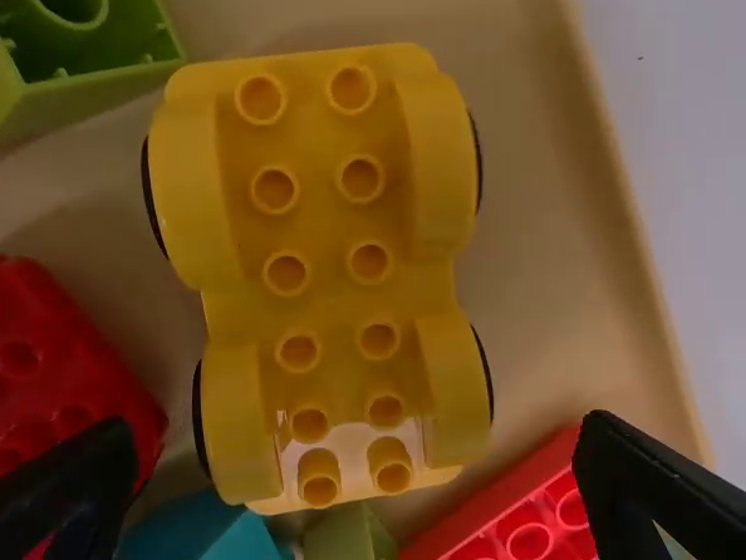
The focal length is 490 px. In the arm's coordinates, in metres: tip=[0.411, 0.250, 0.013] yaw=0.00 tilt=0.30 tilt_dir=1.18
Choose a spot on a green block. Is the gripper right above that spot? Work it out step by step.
Green block: at (69, 44)
Where the gripper would land: (355, 431)
Error right in the image ≈ -0.050 m
Error up in the image ≈ 0.073 m
Image right, in the arm's axes = (cos(yaw), sin(yaw)) = (cos(0.00), sin(0.00)) = (1.000, 0.000)
Image up, in the arm's axes = (-sin(yaw), cos(yaw)) = (0.000, 1.000)
Move = error right · image right + error up · image up = -0.050 · (1.000, 0.000) + 0.073 · (0.000, 1.000) = (-0.050, 0.073) m
Goal = tip + move = (0.411, 0.250) + (-0.050, 0.073) = (0.361, 0.323) m
Distance to move = √((-0.050)² + 0.073²) = 0.088 m
Lined up (within 0.02 m)? 0.088 ≥ 0.02, so no
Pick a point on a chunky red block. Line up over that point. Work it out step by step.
Chunky red block: at (38, 386)
Where the gripper would land: (355, 431)
Error right in the image ≈ -0.065 m
Error up in the image ≈ 0.008 m
Image right, in the arm's axes = (cos(yaw), sin(yaw)) = (cos(0.00), sin(0.00)) = (1.000, 0.000)
Image up, in the arm's axes = (-sin(yaw), cos(yaw)) = (0.000, 1.000)
Move = error right · image right + error up · image up = -0.065 · (1.000, 0.000) + 0.008 · (0.000, 1.000) = (-0.065, 0.008) m
Goal = tip + move = (0.411, 0.250) + (-0.065, 0.008) = (0.346, 0.258) m
Distance to move = √((-0.065)² + 0.008²) = 0.065 m
Already lined up (within 0.02 m)? 0.065 ≥ 0.02, so no
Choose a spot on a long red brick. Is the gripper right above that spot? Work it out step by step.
Long red brick: at (514, 516)
Where the gripper would land: (355, 431)
Error right in the image ≈ 0.044 m
Error up in the image ≈ -0.038 m
Image right, in the arm's axes = (cos(yaw), sin(yaw)) = (cos(0.00), sin(0.00)) = (1.000, 0.000)
Image up, in the arm's axes = (-sin(yaw), cos(yaw)) = (0.000, 1.000)
Move = error right · image right + error up · image up = 0.044 · (1.000, 0.000) + (-0.038) · (0.000, 1.000) = (0.044, -0.038) m
Goal = tip + move = (0.411, 0.250) + (0.044, -0.038) = (0.455, 0.212) m
Distance to move = √(0.044² + (-0.038)²) = 0.058 m
Lined up (within 0.02 m)? 0.058 ≥ 0.02, so no
